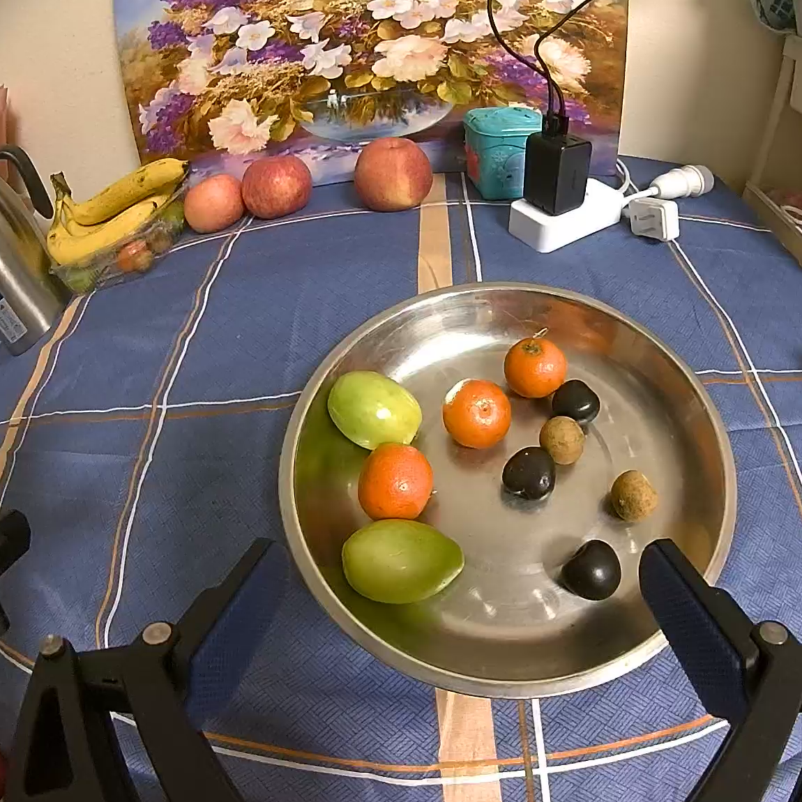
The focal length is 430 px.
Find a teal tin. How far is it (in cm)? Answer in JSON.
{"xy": [496, 132], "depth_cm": 32.1}
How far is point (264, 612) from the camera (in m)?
0.086
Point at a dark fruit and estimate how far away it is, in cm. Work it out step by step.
Location: (531, 469)
Opposite edges: (503, 473), (554, 473)
Size in pixels = 554 − 503 = 51 px
Physical size ≈ 2.6 cm
Distance = focal length × physical size ÷ size in pixels = 430 × 2.6 ÷ 51 = 21.9 cm
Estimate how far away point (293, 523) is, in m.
0.179
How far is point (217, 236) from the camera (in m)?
0.370
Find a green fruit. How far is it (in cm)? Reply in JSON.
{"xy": [395, 560], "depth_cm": 17.0}
